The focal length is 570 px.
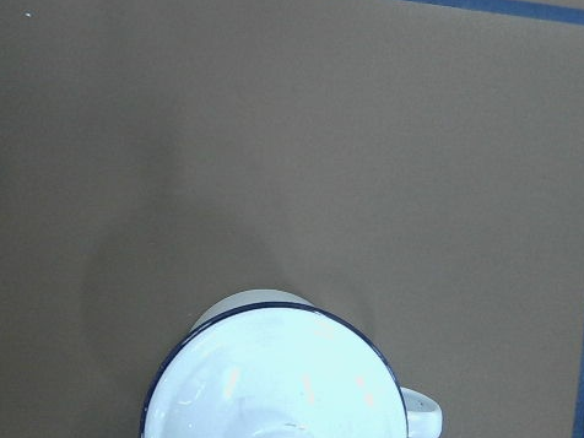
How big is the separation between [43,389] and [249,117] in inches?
7.84

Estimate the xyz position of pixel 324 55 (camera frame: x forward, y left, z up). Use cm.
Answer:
(34.0, -1.9, 9.7)

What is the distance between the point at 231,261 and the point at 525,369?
188 millimetres

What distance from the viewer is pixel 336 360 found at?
22.0cm

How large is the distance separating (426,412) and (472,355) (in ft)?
0.305

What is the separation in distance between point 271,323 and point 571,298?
0.222m

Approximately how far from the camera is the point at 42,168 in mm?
323

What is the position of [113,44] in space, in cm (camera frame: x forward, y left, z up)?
(32.7, 10.5, 10.2)

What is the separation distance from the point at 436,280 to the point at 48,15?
27.7 centimetres

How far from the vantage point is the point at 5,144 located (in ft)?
1.052

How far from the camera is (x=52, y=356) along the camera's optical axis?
32.4 centimetres

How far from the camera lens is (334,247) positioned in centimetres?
34.1

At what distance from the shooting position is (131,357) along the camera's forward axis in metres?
0.329

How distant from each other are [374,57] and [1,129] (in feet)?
0.734

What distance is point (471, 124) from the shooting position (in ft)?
1.145

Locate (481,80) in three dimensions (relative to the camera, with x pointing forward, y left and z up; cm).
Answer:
(34.9, -11.4, 8.4)

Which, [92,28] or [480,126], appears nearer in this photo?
[92,28]

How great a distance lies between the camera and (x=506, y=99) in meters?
0.351

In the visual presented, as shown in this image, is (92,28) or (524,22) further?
(524,22)

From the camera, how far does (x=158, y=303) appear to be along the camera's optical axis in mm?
330
